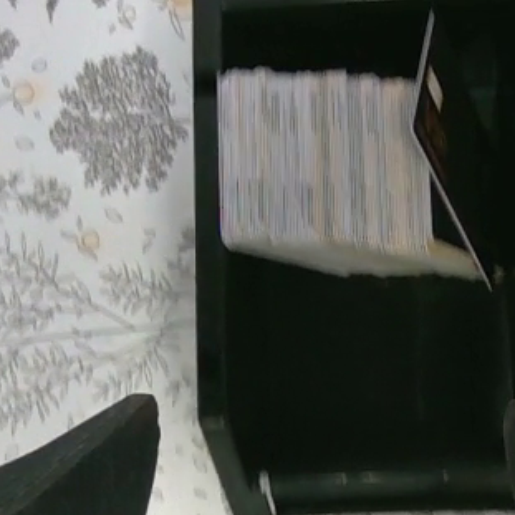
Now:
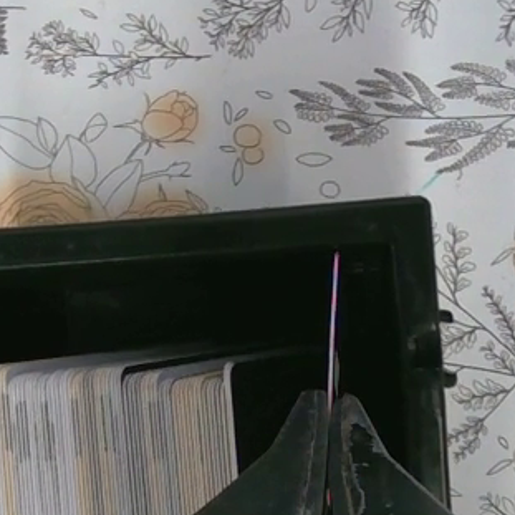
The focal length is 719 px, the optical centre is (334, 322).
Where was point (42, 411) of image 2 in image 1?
[290, 98]
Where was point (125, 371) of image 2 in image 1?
[347, 72]
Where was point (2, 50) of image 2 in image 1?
out of view
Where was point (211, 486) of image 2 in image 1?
[405, 156]
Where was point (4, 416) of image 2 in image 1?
[263, 101]
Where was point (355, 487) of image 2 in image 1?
on the gripper
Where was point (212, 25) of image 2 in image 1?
out of view
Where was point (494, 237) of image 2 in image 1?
out of view
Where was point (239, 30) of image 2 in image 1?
out of view
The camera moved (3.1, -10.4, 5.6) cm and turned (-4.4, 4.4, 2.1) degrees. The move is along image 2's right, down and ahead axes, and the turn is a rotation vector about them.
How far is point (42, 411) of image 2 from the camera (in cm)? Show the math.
In image 1: (290, 98)
Lens distortion: small
With the camera's turn undone = (290, 98) rotated by (4.4, -4.4, -2.1) degrees = (223, 37)
Disparity in y = 37 - 411 = -374 px
Pixels from centre = 37 - 322 = -285 px
Depth = (focal length × move down - pixels from centre × move ahead) / disparity = (719 × (-10.4) - (-285) × 5.6) / (-374) = (-7477.6 - (-1596)) / (-374) = -5881.6 / (-374) = 15.7 cm
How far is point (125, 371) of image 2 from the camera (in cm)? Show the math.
In image 1: (347, 72)
Lens distortion: small
With the camera's turn undone = (347, 72) rotated by (4.4, -4.4, -2.1) degrees = (281, 8)
Disparity in y = 8 - 371 = -363 px
Pixels from centre = 8 - 322 = -314 px
Depth = (focal length × move down - pixels from centre × move ahead) / disparity = (719 × (-10.4) - (-314) × 5.6) / (-363) = (-7477.6 - (-1758.4)) / (-363) = -5719.2 / (-363) = 15.8 cm
